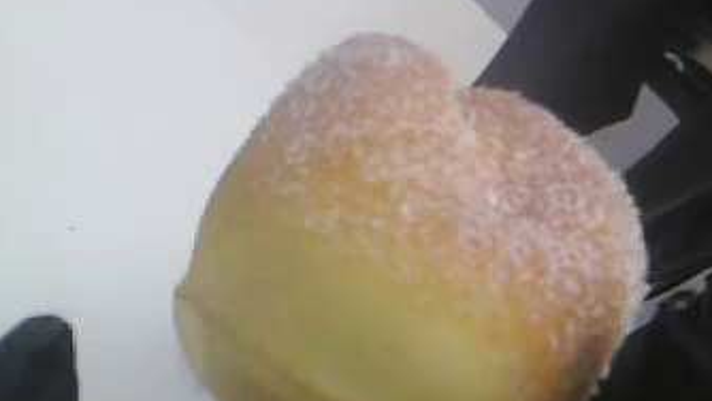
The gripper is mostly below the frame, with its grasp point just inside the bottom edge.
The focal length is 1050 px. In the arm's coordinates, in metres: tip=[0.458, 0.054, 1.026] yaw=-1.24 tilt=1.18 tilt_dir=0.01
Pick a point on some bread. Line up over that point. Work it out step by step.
Bread: pixel (401, 276)
Spot straight below the gripper: (360, 388)
Gap right in the image: about -0.007 m (measured parallel to the ground, though from here the point appears right of the landing spot)
Gap up in the image: about 0.004 m
Image right, in the arm's axes = (cos(yaw), sin(yaw)) = (cos(-1.24), sin(-1.24)) = (0.325, -0.946)
Image up, in the arm's axes = (-sin(yaw), cos(yaw)) = (0.946, 0.325)
Move = gap right * image right + gap up * image up = -0.007 * (0.325, -0.946) + 0.004 * (0.946, 0.325) = (0.002, 0.008) m
New position = tip + move = (0.458, 0.054) + (0.002, 0.008) = (0.460, 0.062) m
Distance to move = sqrt(0.002^2 + 0.008^2) = 0.008 m
Already lined up (within 0.02 m)? 0.008 < 0.02, so yes
